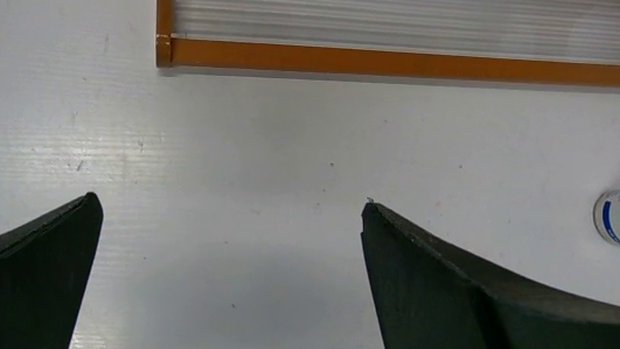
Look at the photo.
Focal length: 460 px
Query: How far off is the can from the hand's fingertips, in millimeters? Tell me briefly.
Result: The can is 434 millimeters away.
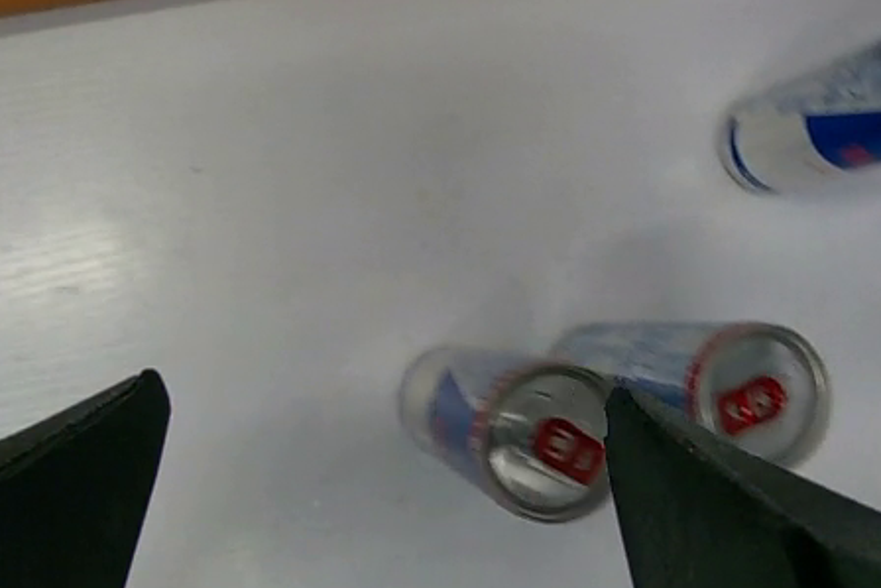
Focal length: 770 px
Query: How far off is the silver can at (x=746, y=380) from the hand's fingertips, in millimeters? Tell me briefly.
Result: The silver can at (x=746, y=380) is 159 millimeters away.
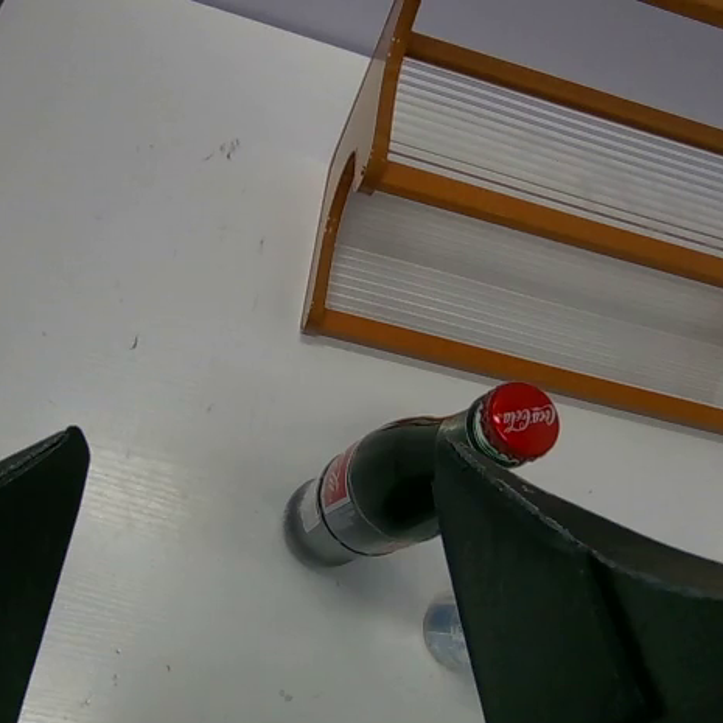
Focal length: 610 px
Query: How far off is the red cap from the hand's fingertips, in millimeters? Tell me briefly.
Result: The red cap is 101 millimeters away.
